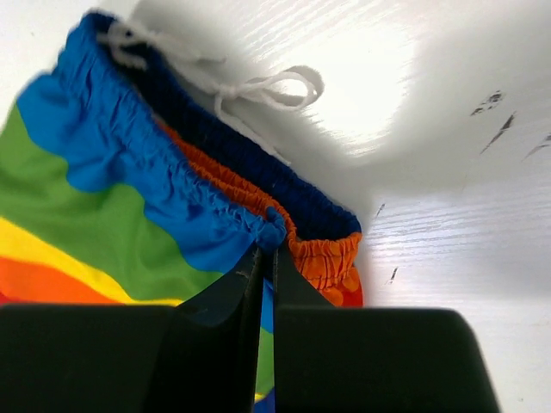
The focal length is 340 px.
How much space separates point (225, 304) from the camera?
0.08 meters

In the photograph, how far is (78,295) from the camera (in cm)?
19.9

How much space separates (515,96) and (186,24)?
0.460ft

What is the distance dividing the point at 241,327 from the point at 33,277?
0.20 metres

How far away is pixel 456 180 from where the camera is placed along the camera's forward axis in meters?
0.13

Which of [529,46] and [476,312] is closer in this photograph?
[529,46]

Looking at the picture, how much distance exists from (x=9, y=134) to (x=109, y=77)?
0.08 m

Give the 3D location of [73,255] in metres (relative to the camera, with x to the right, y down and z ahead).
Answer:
(-0.115, 0.029, 0.184)

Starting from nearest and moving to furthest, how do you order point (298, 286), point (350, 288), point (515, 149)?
point (298, 286) → point (515, 149) → point (350, 288)

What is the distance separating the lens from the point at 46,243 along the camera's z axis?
0.18m

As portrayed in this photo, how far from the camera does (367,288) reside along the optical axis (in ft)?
0.58

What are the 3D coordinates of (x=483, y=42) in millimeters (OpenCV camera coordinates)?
(66, -54, 111)

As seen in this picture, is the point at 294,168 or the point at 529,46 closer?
the point at 529,46

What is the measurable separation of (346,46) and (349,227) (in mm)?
77

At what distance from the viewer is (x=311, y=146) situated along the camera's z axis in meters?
0.16

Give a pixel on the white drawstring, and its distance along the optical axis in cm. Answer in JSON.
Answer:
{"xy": [250, 86], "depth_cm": 15.3}

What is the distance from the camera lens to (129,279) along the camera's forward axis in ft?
0.57

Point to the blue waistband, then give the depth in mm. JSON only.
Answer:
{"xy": [172, 181], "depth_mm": 146}

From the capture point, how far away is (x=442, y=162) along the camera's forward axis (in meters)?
0.13
